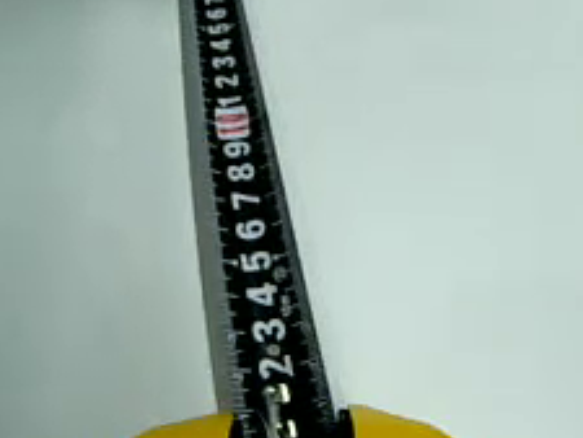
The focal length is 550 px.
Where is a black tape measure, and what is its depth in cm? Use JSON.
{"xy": [281, 403], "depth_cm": 12.2}
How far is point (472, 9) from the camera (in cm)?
22.9
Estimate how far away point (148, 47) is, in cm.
21.4
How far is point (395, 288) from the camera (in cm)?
14.9
